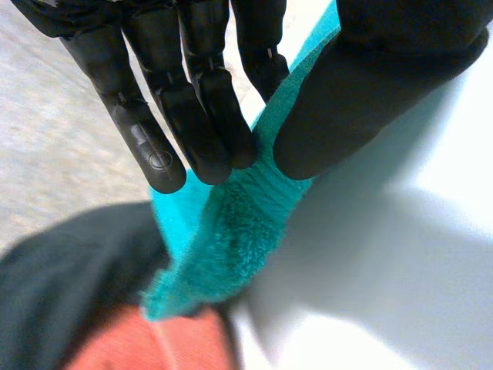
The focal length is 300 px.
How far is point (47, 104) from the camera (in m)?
0.542
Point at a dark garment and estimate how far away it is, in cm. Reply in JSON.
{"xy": [65, 277], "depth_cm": 20.1}
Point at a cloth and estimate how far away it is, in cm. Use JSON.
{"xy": [129, 343], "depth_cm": 18.7}
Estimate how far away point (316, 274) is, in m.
0.206
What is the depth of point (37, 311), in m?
0.186
